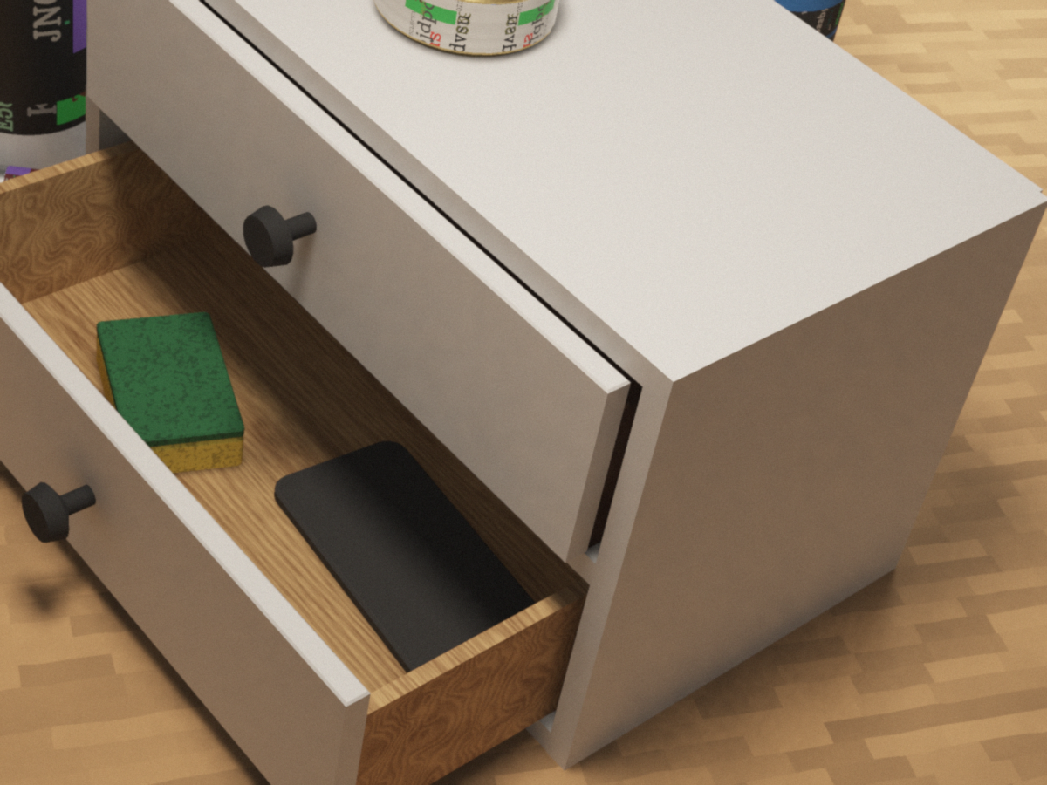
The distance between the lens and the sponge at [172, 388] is 98.3cm.
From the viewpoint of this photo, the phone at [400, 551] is 95.2cm away.
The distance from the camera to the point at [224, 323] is 106.5cm.
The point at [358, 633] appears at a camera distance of 92.1cm.
